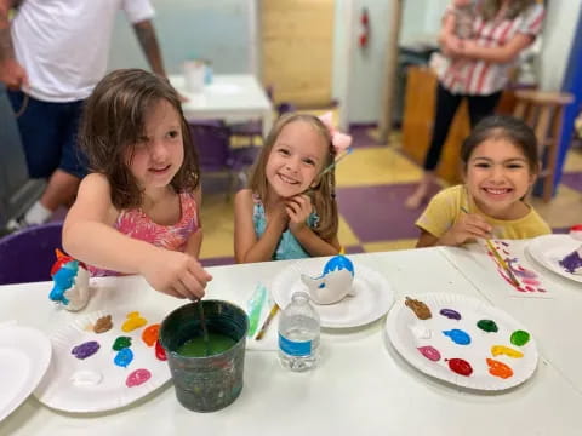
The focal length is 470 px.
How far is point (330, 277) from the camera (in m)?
0.932
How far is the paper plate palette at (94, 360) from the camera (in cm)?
74.9
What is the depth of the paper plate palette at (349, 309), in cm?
95.8
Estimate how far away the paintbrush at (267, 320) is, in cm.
88.9
